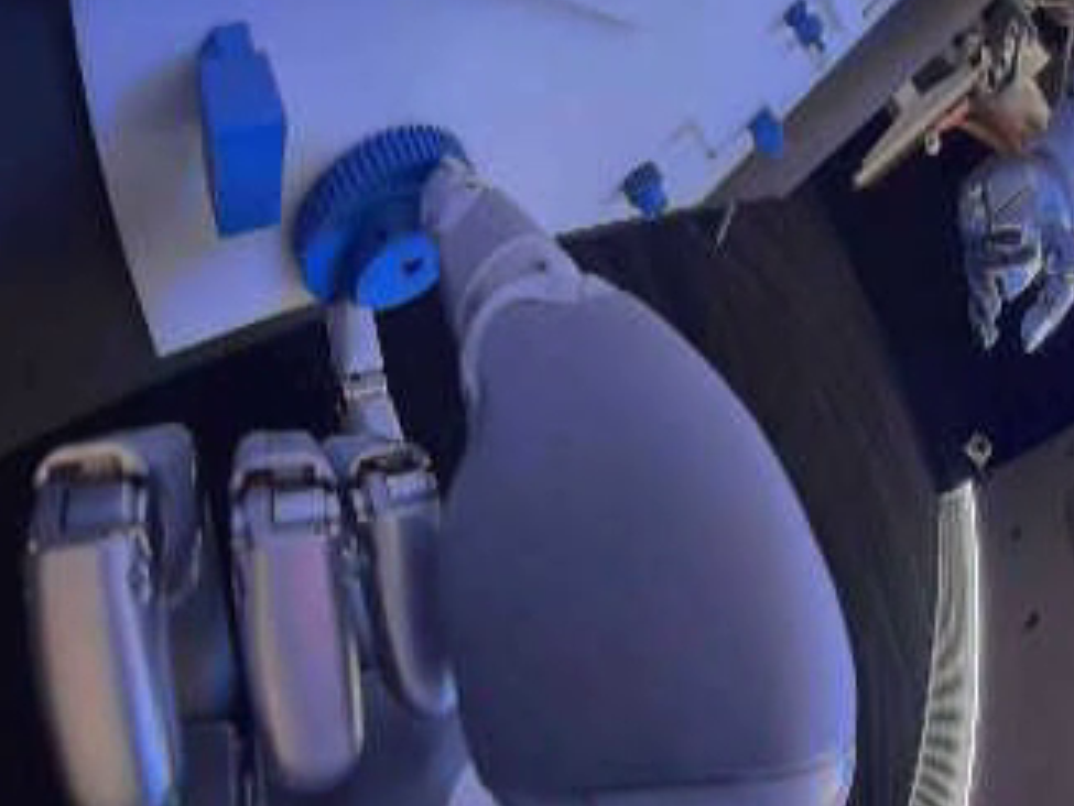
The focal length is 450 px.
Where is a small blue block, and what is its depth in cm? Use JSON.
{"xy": [242, 110], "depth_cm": 5.6}
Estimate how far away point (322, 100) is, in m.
0.09
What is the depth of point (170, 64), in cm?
6.1
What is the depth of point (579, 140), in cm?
16.8
